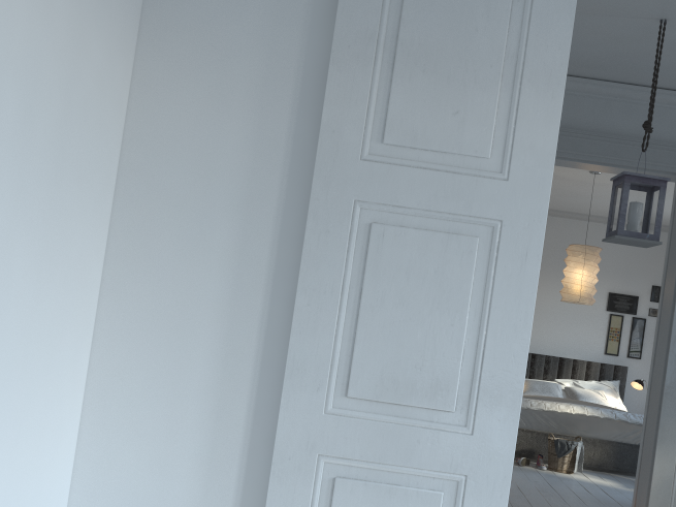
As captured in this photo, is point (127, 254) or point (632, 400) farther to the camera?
point (632, 400)

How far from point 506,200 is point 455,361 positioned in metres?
0.47

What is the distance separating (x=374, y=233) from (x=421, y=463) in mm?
653

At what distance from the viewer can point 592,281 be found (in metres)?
8.22

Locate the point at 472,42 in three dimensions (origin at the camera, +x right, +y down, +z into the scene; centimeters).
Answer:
(38, -59, 259)

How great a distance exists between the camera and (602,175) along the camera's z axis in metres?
8.50

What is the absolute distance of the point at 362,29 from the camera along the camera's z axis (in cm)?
262

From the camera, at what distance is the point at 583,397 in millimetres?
10142

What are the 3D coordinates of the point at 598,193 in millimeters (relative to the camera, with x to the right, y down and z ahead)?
(2734, -631, 9509)

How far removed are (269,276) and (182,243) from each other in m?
0.27

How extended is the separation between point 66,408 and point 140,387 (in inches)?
8.4

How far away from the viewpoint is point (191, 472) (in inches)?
103

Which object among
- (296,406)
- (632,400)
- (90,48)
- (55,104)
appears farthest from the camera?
(632,400)

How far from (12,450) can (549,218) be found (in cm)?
960

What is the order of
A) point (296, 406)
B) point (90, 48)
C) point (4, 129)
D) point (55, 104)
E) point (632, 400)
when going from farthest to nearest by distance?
point (632, 400) > point (296, 406) > point (90, 48) > point (55, 104) > point (4, 129)

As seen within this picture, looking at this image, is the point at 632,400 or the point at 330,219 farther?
the point at 632,400

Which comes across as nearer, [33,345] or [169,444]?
[33,345]

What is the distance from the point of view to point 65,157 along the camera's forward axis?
7.61ft

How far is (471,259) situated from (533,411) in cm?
668

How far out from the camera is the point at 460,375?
8.29 feet

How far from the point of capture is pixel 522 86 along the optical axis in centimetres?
257

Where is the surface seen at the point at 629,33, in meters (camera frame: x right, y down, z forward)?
(1.50, -1.13, 4.70)

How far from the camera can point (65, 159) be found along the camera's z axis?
232 centimetres
